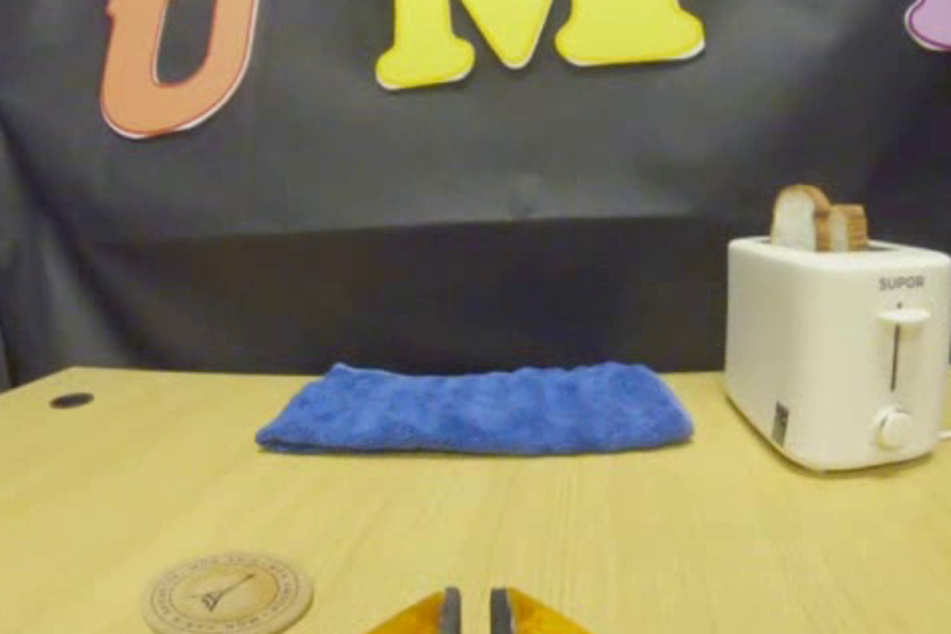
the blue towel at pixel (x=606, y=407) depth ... 53.1 centimeters.
